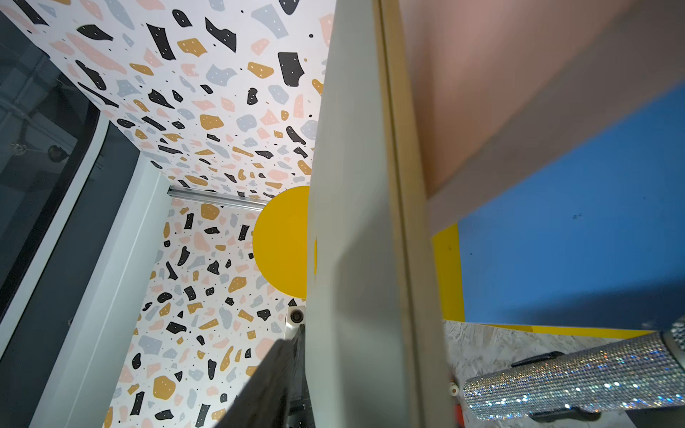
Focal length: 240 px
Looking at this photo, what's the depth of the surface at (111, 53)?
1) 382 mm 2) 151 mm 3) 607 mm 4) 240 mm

1)

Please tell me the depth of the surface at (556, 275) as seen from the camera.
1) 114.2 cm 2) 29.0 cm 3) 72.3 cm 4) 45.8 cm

2)

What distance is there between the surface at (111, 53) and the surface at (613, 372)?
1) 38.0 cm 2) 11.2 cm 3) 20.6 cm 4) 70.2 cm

4)

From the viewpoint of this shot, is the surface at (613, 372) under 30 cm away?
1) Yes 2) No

1)

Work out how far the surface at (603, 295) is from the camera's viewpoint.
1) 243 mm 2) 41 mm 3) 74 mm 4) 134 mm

1)

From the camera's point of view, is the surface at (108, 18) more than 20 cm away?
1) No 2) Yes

2)

